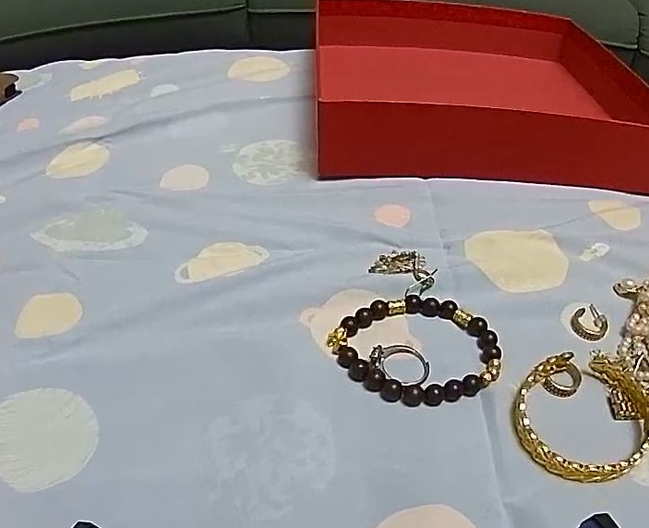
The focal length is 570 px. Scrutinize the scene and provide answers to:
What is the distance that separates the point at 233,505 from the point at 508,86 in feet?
1.319

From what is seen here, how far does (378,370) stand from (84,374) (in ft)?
0.400

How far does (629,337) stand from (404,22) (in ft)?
1.190

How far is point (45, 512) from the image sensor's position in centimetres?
17.3

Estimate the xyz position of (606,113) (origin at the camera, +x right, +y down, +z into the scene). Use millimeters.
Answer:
(227, -133, 422)

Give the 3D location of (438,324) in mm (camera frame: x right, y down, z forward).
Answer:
(49, 25, 244)

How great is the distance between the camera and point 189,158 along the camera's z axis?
0.354m

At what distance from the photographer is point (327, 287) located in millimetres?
261

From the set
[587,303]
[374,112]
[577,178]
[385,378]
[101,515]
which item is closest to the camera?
[101,515]

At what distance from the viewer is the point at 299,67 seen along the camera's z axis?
0.465 metres

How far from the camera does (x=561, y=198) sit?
1.052ft

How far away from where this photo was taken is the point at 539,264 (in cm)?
27.3

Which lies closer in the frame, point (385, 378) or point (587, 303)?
point (385, 378)

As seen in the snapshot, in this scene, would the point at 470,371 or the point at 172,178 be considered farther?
the point at 172,178

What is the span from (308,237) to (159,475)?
144 millimetres

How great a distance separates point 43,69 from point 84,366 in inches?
16.71

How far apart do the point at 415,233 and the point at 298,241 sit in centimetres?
6.0

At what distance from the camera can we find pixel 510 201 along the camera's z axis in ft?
1.033

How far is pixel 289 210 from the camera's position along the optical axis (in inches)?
12.15

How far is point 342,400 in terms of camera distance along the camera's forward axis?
8.37 inches

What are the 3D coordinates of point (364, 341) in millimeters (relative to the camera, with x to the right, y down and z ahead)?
(16, 32, 236)

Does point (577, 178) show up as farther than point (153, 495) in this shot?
Yes

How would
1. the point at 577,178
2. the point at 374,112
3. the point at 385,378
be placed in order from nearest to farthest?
the point at 385,378 < the point at 374,112 < the point at 577,178
